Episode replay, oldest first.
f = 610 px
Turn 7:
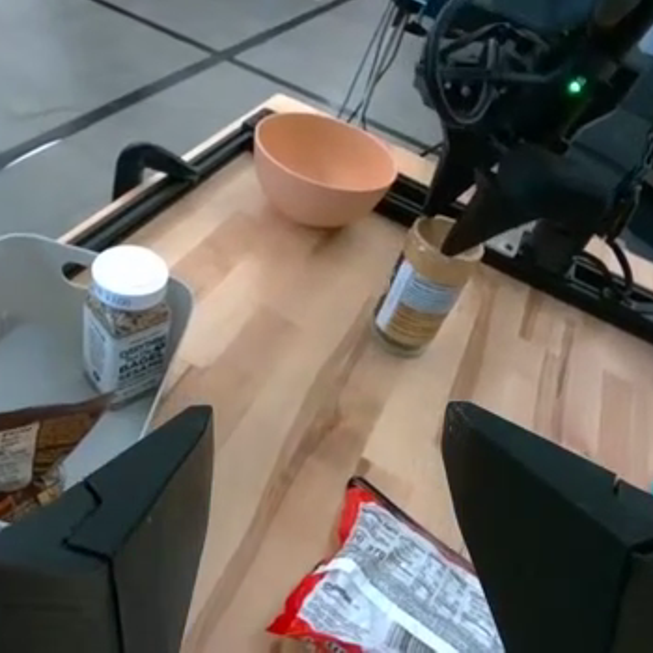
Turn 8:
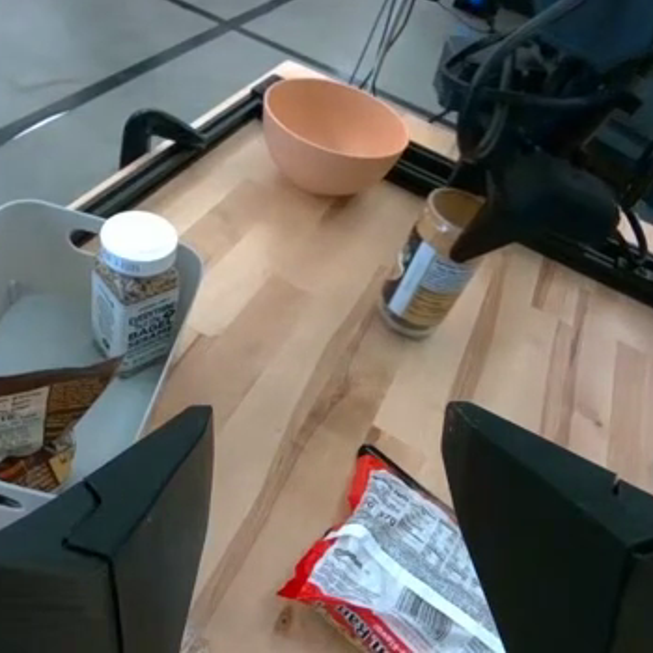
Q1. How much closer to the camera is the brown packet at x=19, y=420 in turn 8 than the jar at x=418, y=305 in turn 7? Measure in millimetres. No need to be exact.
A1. 204 millimeters

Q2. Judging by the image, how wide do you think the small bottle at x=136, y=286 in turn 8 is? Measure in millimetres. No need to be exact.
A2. About 53 millimeters

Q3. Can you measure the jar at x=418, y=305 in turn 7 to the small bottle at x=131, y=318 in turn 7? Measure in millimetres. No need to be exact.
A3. About 238 millimeters

